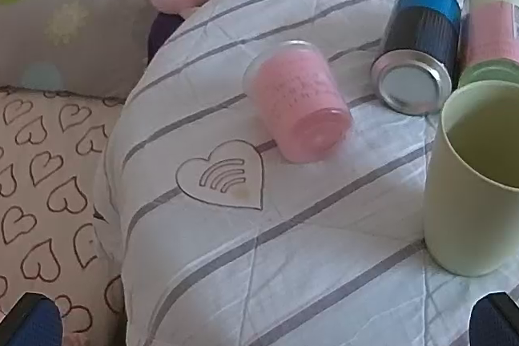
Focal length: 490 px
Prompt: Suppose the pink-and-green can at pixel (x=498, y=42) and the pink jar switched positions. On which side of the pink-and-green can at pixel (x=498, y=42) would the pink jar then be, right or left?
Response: right

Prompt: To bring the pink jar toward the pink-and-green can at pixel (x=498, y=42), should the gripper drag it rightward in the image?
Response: yes

